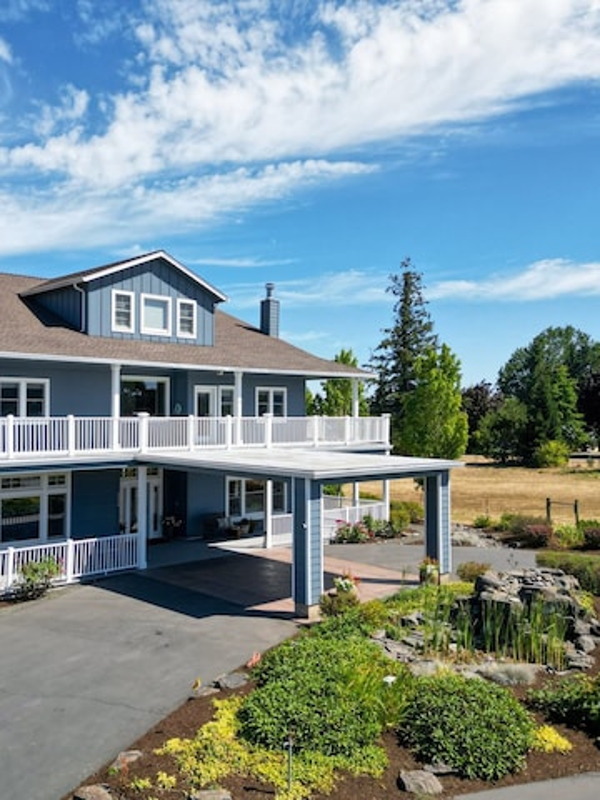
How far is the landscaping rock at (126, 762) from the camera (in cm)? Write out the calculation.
Edges: (113, 770), (138, 750)
True span: about 39.4 cm
Apparent span = sqrt((138 - 113)^2 + (770 - 750)^2) = 32 px
Focal length: about 680 px
Depth = focal length * true span / apparent span = 680 * 39.4 / 32 = 837.2 cm
